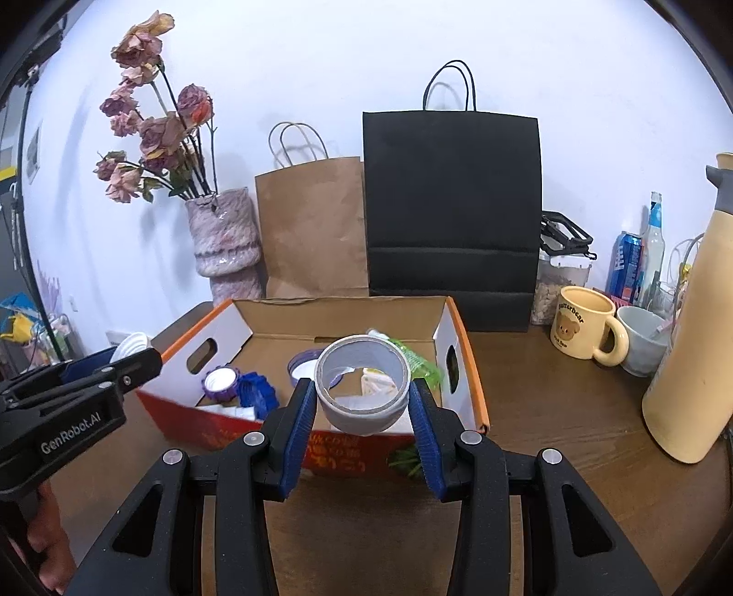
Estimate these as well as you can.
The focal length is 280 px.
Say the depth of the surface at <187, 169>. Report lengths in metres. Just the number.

0.356

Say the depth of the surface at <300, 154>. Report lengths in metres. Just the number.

0.450

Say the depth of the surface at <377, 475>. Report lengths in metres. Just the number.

0.198

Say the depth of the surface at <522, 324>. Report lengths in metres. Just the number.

0.387

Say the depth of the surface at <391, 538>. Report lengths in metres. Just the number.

0.154

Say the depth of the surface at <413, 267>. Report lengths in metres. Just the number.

0.393

